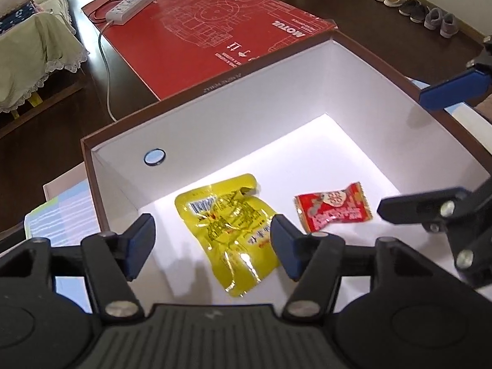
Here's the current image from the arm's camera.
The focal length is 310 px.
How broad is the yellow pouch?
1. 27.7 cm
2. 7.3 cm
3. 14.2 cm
2.
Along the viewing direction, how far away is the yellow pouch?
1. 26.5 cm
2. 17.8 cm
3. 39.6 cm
1.
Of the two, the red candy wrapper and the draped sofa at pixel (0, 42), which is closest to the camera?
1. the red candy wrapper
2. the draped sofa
1.
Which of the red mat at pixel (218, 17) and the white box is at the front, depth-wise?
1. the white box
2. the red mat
1.
